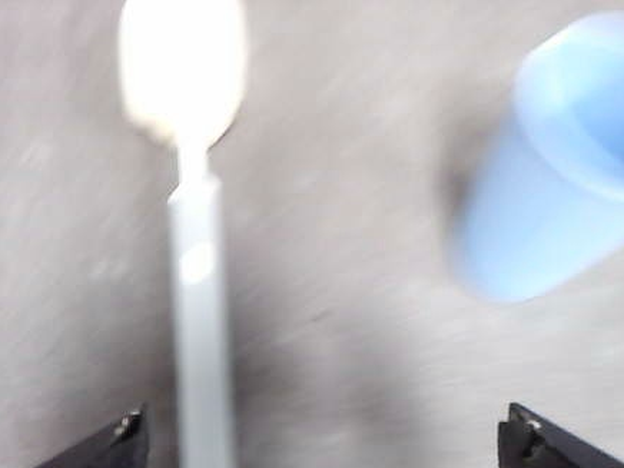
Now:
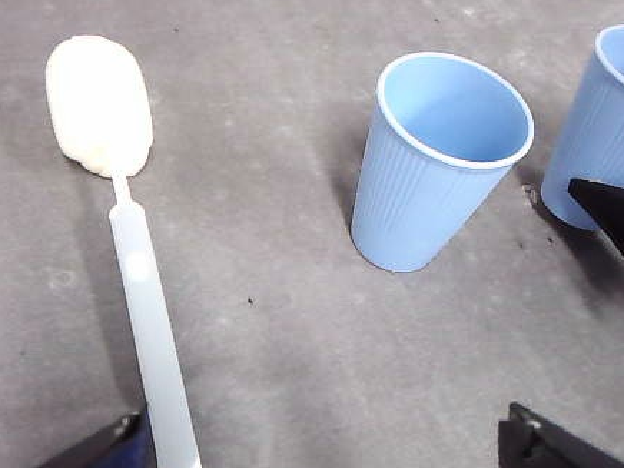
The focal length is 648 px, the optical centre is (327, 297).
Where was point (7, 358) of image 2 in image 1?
[34, 356]
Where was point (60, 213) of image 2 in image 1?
[119, 184]
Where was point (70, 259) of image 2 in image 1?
[125, 240]
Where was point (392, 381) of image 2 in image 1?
[481, 441]
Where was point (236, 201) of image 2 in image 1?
[323, 189]
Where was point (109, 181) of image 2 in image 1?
[176, 154]
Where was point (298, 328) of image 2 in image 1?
[374, 358]
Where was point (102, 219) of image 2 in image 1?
[164, 196]
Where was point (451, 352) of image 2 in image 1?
[559, 413]
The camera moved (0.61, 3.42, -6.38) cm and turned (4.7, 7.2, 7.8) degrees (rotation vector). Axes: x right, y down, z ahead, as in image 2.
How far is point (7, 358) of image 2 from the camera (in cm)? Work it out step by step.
In image 1: (34, 356)
Lens distortion: small
With the camera's turn undone = (34, 356) rotated by (-4.7, -7.2, -7.8) degrees = (-60, 465)
Shift in y = 465 - 358 = 107 px
Pixels from centre = 465 - 297 = 168 px
Depth = (focal length * move down - pixels from centre * move ahead) / shift = (648 * 3.42 - 168 * (-6.38)) / 107 = (2216.16 - (-1071.84)) / 107 = 3288 / 107 = 30.7 cm
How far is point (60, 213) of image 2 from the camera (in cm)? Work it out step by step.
In image 1: (119, 184)
Lens distortion: small
With the camera's turn undone = (119, 184) rotated by (-4.7, -7.2, -7.8) degrees = (17, 270)
Shift in y = 270 - 213 = 57 px
Pixels from centre = 270 - 297 = -27 px
Depth = (focal length * move down - pixels from centre * move ahead) / shift = (648 * 3.42 - (-27) * (-6.38)) / 57 = (2216.16 - 172.26) / 57 = 2043.9 / 57 = 35.9 cm
